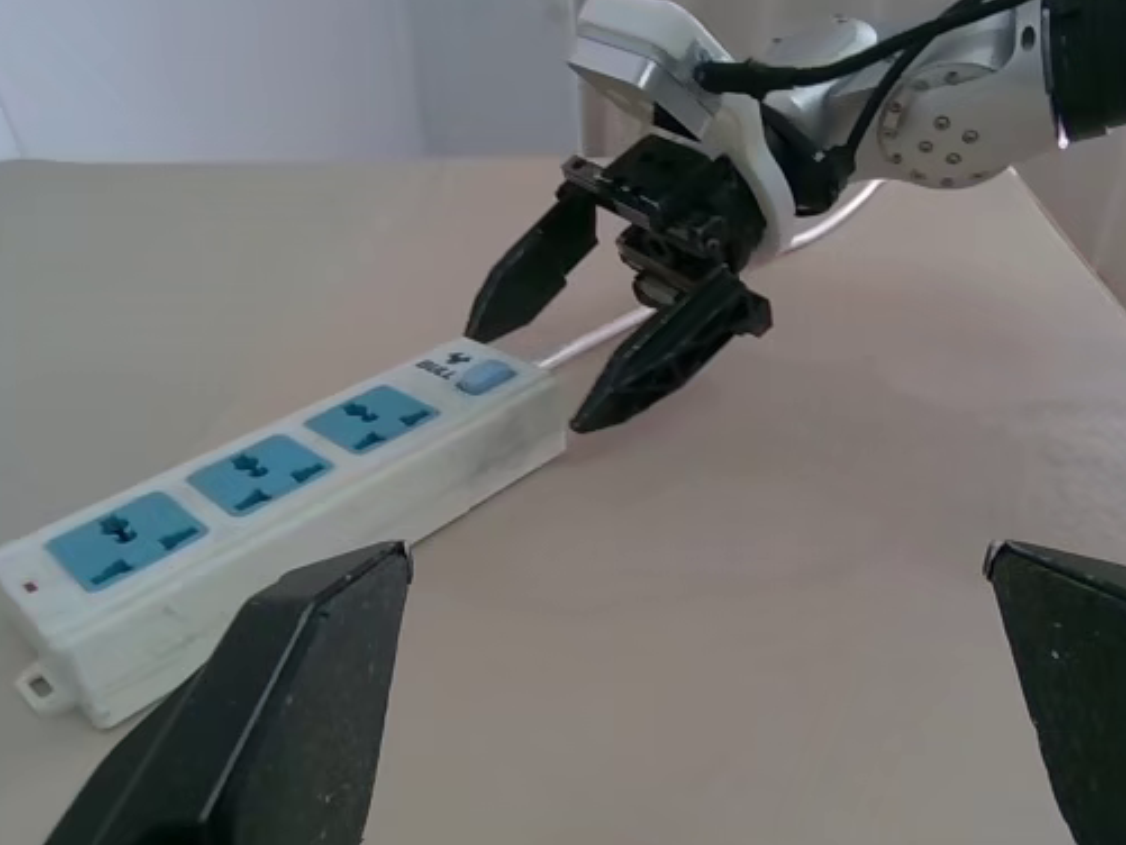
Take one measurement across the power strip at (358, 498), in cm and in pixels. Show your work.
Actual size ~ 17.7 cm
Endpoints: (35, 645), (561, 407)
Size in the image = sqrt((561 - 35)**2 + (645 - 407)**2) = 577 px
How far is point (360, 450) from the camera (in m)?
0.28
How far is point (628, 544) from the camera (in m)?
0.29
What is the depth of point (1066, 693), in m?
0.09
